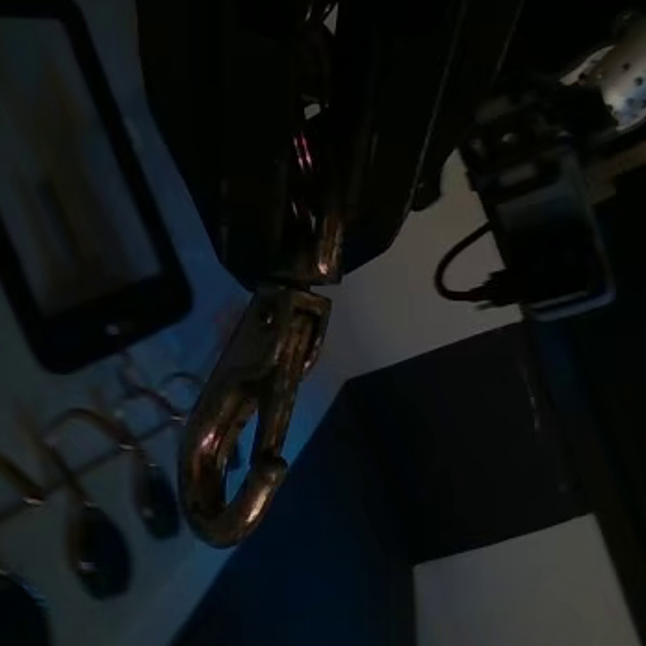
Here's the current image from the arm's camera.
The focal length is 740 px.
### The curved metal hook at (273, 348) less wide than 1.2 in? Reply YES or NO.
YES

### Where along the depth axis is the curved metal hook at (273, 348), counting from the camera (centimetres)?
around 9.6 cm

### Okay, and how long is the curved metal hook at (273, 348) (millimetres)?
around 34 mm

